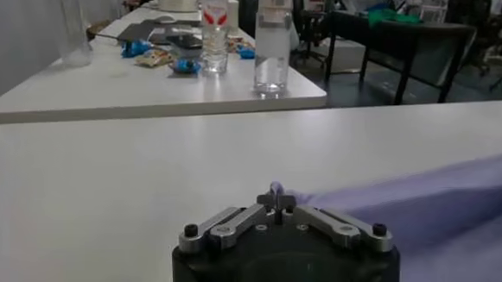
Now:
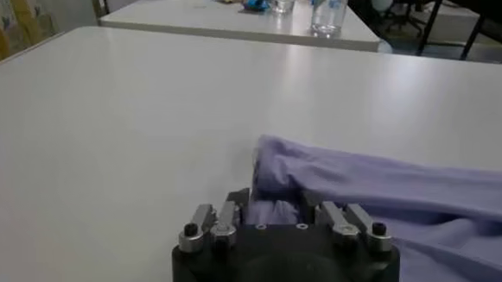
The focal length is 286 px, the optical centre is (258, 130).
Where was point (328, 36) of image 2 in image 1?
[277, 96]
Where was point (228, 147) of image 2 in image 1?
out of view
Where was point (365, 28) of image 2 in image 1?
[305, 80]
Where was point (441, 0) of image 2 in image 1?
[334, 36]
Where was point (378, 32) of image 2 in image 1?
hidden
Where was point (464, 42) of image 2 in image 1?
[359, 69]
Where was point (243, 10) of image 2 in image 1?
[173, 75]
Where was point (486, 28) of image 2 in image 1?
[373, 56]
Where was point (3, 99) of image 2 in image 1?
out of view
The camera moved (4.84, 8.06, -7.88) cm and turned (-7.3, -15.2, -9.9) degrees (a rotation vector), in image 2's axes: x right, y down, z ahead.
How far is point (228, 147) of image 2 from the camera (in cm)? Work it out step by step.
Same point in image 1: out of view, so can't triangulate
Depth by eye: about 28.6 cm
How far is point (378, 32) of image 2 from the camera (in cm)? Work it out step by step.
Same point in image 1: hidden, so can't triangulate
Depth by eye: about 336.4 cm
